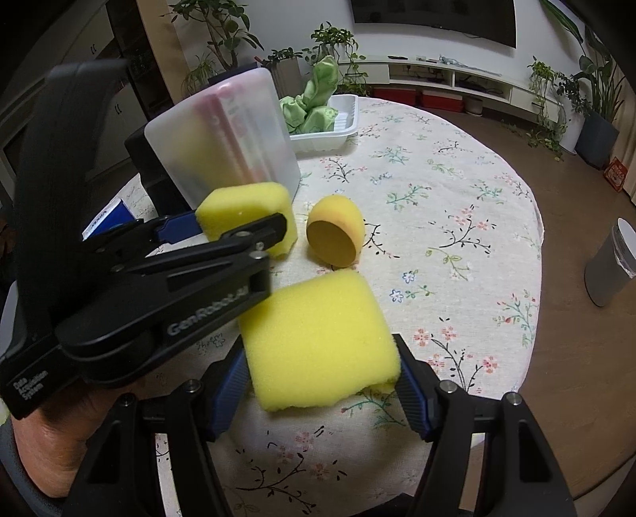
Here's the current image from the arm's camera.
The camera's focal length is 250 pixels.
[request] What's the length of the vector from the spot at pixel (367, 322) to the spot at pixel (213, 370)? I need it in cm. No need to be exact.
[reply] Somewhere around 6 cm.
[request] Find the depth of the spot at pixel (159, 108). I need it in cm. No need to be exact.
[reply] Its depth is about 165 cm.
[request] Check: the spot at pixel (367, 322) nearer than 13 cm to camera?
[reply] yes
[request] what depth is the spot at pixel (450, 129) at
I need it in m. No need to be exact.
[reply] It's about 0.26 m away.
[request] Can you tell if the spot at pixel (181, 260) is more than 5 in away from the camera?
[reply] no
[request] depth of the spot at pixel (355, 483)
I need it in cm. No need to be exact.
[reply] Looks like 8 cm.
